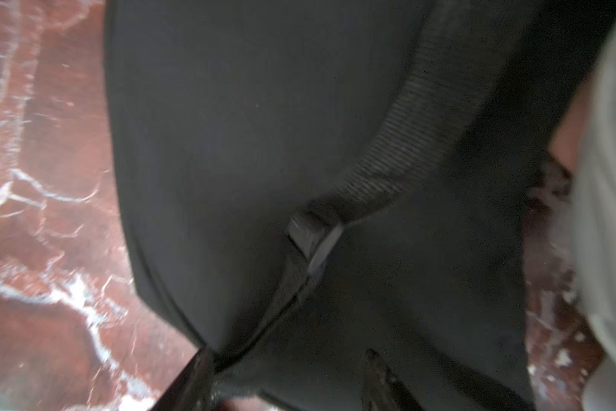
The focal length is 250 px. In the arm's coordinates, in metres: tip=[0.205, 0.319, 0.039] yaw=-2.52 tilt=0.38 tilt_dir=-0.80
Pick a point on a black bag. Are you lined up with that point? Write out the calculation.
Black bag: pixel (282, 124)
Where the gripper would land: (289, 321)
Offset right in the image ≈ -0.003 m
Offset up in the image ≈ 0.085 m
Image right, in the arm's axes = (cos(yaw), sin(yaw)) = (cos(-2.52), sin(-2.52)) = (-0.813, -0.582)
Image up, in the arm's axes = (-sin(yaw), cos(yaw)) = (0.582, -0.813)
Move = offset right · image right + offset up · image up = -0.003 · (-0.813, -0.582) + 0.085 · (0.582, -0.813) = (0.052, -0.067) m
Goal = tip + move = (0.205, 0.319) + (0.052, -0.067) = (0.257, 0.252) m
Distance to move = √(0.052² + (-0.067)²) = 0.085 m
Lined up (within 0.02 m)? 0.085 ≥ 0.02, so no
